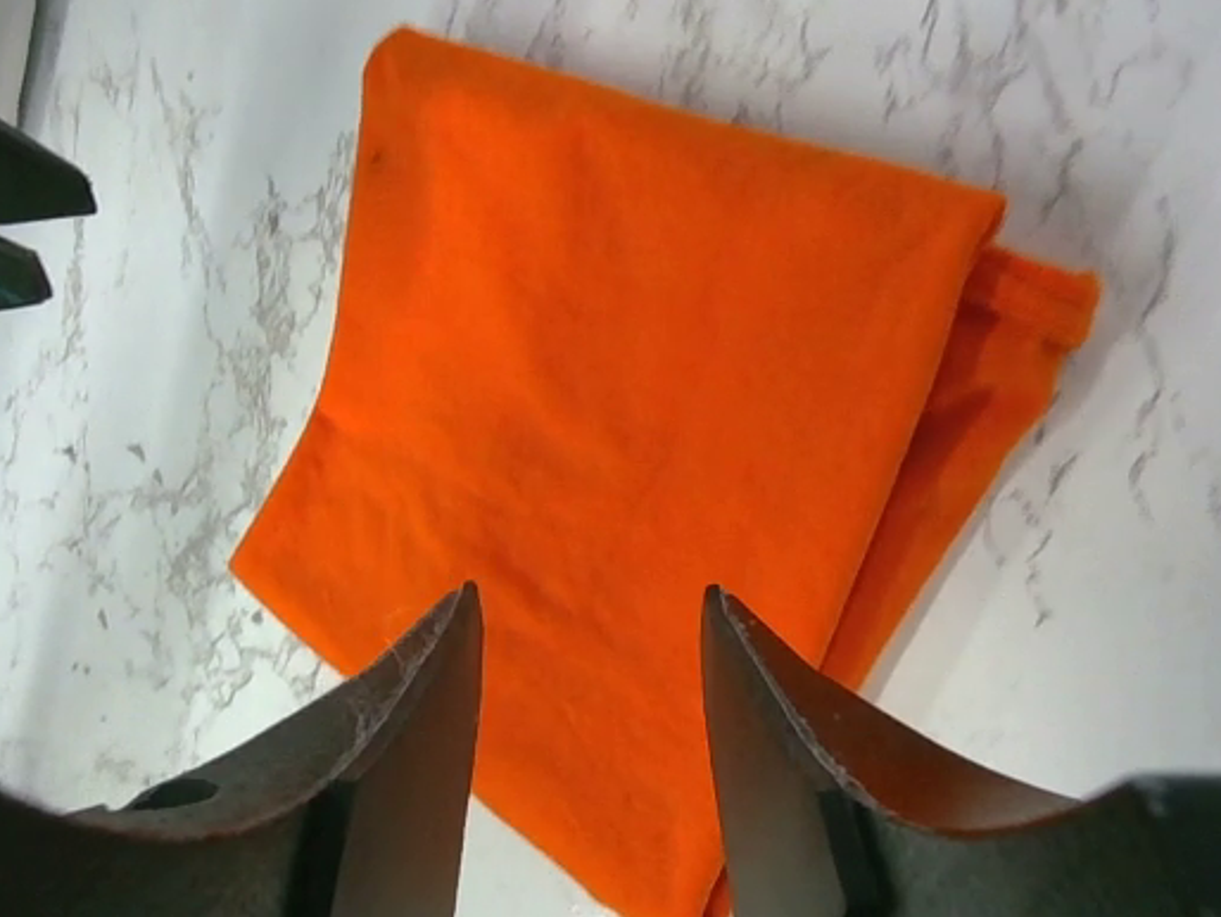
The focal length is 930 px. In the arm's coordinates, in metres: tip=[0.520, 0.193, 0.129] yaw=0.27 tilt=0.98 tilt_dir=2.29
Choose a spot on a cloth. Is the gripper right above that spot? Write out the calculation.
Cloth: at (661, 352)
Spot straight below the gripper: (790, 567)
Offset right in the image ≈ -0.034 m
Offset up in the image ≈ 0.054 m
Image right, in the arm's axes = (cos(yaw), sin(yaw)) = (cos(0.27), sin(0.27)) = (0.964, 0.267)
Image up, in the arm's axes = (-sin(yaw), cos(yaw)) = (-0.267, 0.964)
Move = offset right × image right + offset up × image up = -0.034 × (0.964, 0.267) + 0.054 × (-0.267, 0.964) = (-0.047, 0.043) m
Goal = tip + move = (0.520, 0.193) + (-0.047, 0.043) = (0.473, 0.236) m
Length of the move = √((-0.047)² + 0.043²) = 0.064 m
Lined up (within 0.02 m)? 0.064 ≥ 0.02, so no
